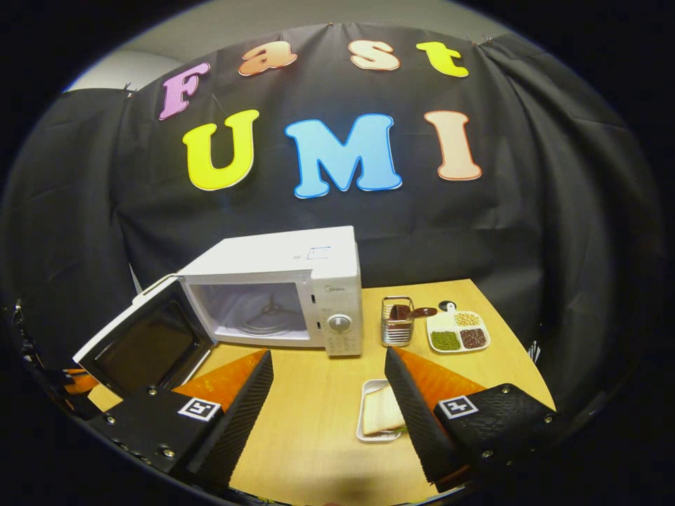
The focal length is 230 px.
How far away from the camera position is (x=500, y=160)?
58.4 cm

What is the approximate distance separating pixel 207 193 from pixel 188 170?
0.457 feet

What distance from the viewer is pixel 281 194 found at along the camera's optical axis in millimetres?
691

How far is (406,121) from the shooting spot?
1.955ft

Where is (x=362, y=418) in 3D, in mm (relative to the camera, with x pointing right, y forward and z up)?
(49, 290, -329)

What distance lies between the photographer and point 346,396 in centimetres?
35.8

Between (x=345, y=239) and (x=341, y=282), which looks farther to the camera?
(x=345, y=239)

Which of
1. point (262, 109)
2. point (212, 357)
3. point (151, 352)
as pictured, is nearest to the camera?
point (151, 352)

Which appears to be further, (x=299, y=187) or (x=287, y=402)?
(x=299, y=187)

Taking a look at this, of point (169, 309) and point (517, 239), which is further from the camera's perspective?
point (517, 239)

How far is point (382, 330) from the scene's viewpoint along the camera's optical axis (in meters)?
0.497

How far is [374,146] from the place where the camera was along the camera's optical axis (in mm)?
634

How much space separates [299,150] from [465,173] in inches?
21.96

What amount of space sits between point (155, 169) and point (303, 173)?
0.637 m

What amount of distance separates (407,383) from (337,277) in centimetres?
28.3

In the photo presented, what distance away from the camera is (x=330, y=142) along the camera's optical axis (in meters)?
0.633

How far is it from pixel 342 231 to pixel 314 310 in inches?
11.49

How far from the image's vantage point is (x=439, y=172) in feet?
2.114

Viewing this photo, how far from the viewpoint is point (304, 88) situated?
556 millimetres

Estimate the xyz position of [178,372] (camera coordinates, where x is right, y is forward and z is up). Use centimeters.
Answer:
(-37.1, 35.6, -31.8)

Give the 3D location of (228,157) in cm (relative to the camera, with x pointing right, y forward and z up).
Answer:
(-36.7, 63.5, 37.5)

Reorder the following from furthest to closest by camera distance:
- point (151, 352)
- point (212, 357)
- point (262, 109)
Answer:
point (262, 109) > point (212, 357) > point (151, 352)

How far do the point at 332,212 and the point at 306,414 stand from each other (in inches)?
24.98
